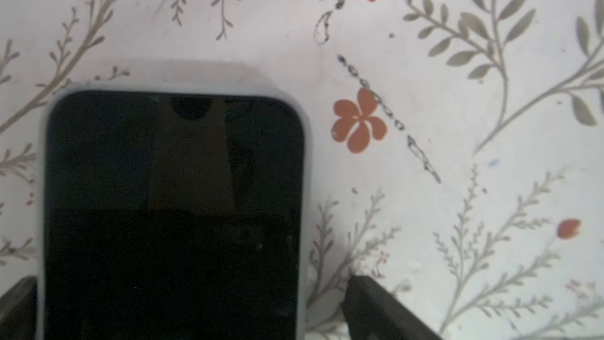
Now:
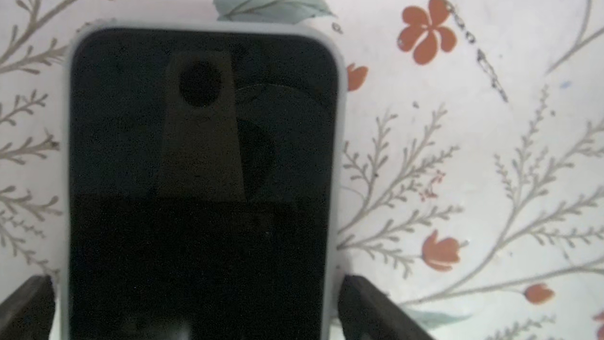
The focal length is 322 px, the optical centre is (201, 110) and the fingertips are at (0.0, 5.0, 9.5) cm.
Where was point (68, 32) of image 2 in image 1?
[21, 141]
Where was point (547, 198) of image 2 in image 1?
[489, 271]
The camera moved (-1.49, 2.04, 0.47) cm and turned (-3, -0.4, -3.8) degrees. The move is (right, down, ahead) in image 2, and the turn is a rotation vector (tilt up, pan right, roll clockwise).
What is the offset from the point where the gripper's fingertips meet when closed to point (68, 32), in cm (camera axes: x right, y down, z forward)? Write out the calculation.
In image 1: (21, 141)
Lens distortion: small, but non-square pixels can throw off triangulation
Depth ~ 8.7 cm
Right of the camera = (x - centre x) * depth / focal length = (68 - 201) * 8.7 / 322 = -3.6 cm
Down from the camera = (y - centre y) * depth / focal length = (32 - 110) * 8.7 / 322 = -2.1 cm
From the fingertips = (right, down, depth) - fingertips = (-3.6, -2.1, 8.7) - (0.0, 5.0, 9.5) = (-3.6, -7.1, -0.8) cm
If I closed now, would that point be between the fingertips? no
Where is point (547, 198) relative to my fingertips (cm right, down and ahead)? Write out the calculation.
In image 1: (489, 271)
Lens distortion: small
Without the rotation = (489, 271) rotated by (3, 0.4, 3.8) degrees = (475, 270)
Shift in x = 475 - 547 = -72 px
Pixels from centre = 475 - 201 = 274 px
Depth = (focal length * move right - pixels from centre * move ahead) / shift = (322 * (-1.49) - 274 * 0.47) / (-72) = (-479.78 - 128.78) / (-72) = -608.56 / (-72) = 8.5 cm
Right of the camera ~ 9.2 cm
Down from the camera ~ 2.2 cm
From the fingertips = (right, down, depth) - fingertips = (9.2, 2.2, 8.5) - (0.0, 5.0, 9.5) = (9.2, -2.8, -1.0) cm
If I closed now, would that point be between the fingertips? no
